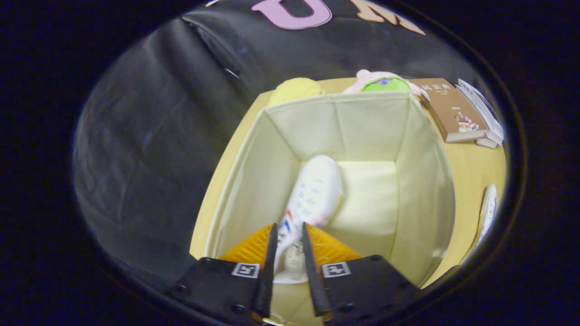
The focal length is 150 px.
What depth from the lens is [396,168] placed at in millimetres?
214

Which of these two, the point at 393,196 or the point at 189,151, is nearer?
the point at 393,196

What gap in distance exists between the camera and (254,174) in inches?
6.93

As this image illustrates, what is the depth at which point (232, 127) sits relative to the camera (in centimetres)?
70.3

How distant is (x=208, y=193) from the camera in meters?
0.414

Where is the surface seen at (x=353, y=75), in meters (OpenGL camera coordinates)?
(0.267, 0.476, -0.493)

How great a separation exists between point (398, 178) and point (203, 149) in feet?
2.349

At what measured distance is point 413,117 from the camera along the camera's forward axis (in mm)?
119

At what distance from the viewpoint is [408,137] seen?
15.0cm

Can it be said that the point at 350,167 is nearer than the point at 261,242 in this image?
No

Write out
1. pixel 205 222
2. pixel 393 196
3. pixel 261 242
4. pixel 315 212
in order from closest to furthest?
pixel 261 242
pixel 315 212
pixel 393 196
pixel 205 222

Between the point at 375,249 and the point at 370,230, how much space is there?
0.140ft

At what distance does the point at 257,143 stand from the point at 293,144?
81 mm

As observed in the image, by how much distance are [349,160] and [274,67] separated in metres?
0.649

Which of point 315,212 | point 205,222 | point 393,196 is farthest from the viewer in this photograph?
point 205,222

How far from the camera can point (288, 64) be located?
53.0cm

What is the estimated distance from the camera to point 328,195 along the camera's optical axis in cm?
17.8

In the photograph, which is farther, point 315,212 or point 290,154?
point 290,154

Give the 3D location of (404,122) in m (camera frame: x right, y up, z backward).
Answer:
(0.143, 0.068, -0.143)

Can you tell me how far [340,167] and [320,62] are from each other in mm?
582

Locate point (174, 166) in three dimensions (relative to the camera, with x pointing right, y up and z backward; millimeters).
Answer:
(-500, 10, -480)

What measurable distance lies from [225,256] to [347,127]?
0.211m

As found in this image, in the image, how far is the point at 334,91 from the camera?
1.346 ft
